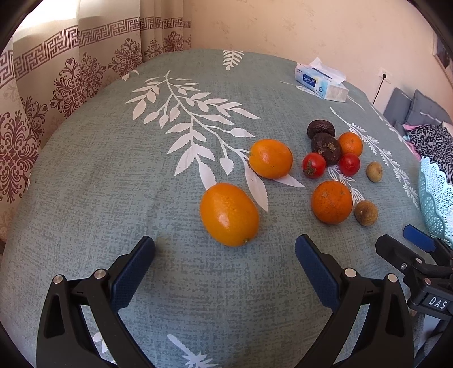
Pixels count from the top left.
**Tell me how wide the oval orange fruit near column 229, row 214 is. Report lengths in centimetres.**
3.5

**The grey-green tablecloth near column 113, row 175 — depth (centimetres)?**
14.7

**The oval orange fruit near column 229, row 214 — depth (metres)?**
0.103

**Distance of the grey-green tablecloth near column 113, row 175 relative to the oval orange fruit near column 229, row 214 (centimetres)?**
12.4

